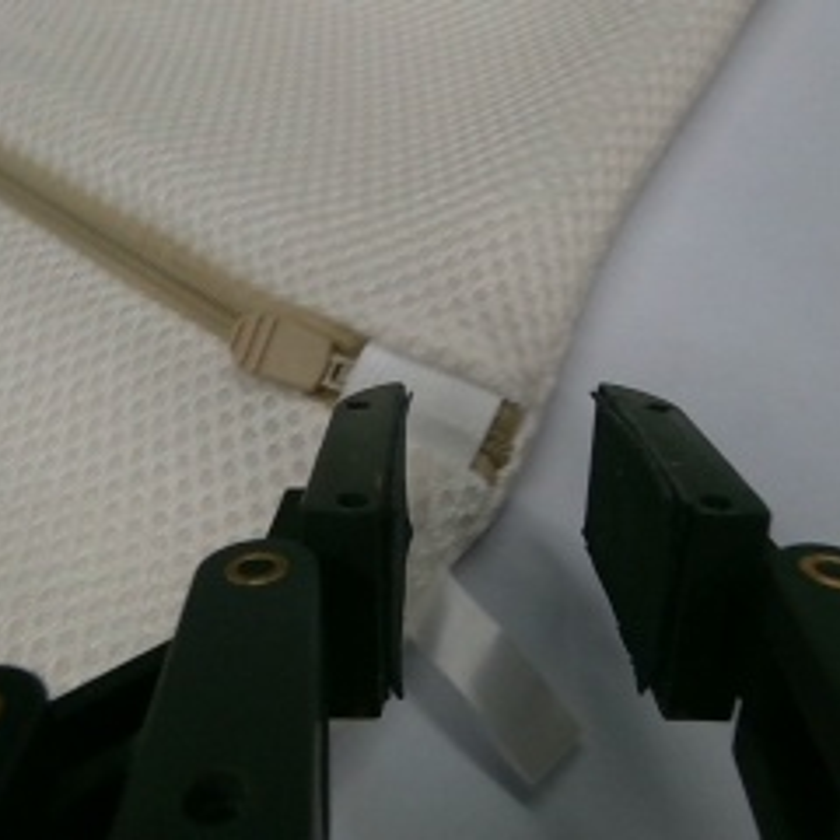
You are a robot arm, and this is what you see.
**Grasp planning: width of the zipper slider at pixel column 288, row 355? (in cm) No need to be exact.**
A grasp on the zipper slider at pixel column 288, row 355 requires a jaw opening of about 1 centimetre.

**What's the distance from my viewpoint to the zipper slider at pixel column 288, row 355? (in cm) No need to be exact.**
From the viewpoint of this photo, the zipper slider at pixel column 288, row 355 is 12 centimetres away.

